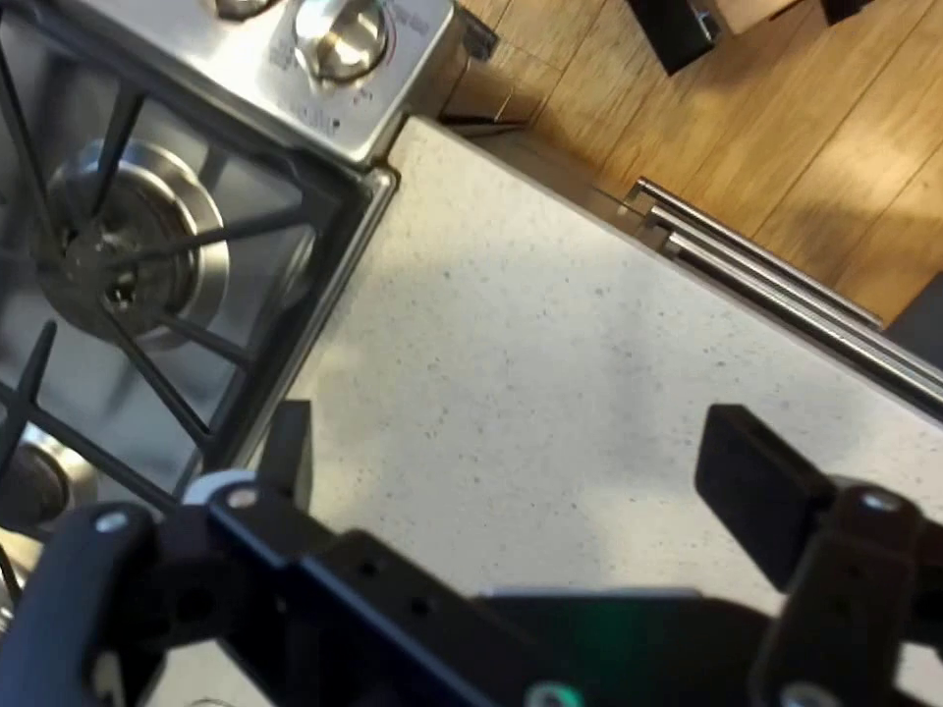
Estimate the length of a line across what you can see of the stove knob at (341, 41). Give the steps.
Actual size ≈ 5.1 cm
Endpoints: (296, 41), (386, 41)
Size in the image = 386 - 296 = 90 px
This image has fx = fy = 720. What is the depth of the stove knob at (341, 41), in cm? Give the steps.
Distance = focal length * actual size / size in the image = 720 * 5.1 / 90 = 40.8 cm
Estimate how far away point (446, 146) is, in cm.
41.7
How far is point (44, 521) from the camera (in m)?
0.58
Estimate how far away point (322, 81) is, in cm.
40.2
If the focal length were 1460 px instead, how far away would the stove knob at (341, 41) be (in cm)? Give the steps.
Distance = focal length * actual size / size in the image = 1460 * 5.1 / 90 = 82.7 cm
